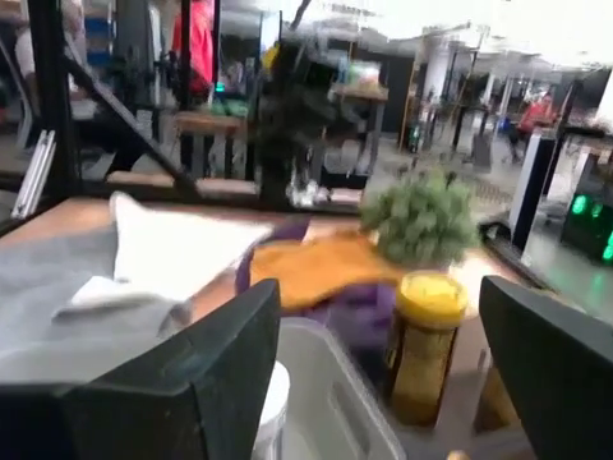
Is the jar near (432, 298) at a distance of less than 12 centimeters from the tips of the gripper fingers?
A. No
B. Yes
A

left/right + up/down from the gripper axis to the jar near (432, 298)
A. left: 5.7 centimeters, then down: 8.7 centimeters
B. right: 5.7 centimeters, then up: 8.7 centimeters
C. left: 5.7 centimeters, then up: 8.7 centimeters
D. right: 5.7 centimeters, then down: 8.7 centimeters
D

